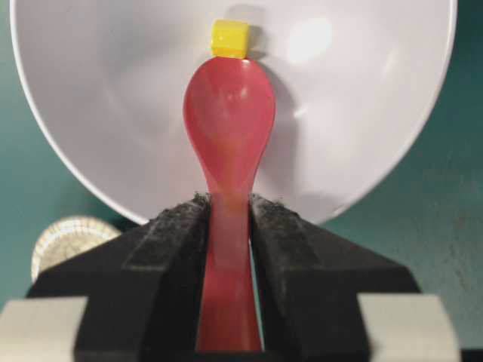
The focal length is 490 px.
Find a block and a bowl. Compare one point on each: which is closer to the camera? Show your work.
Block: at (229, 38), depth: about 20.5 cm
Bowl: at (377, 142), depth: about 17.8 cm
Depths: 17.8 < 20.5
Closer: bowl
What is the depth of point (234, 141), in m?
0.182
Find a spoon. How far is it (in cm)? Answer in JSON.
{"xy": [229, 113], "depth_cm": 18.8}
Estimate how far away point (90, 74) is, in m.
0.199
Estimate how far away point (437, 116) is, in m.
0.223
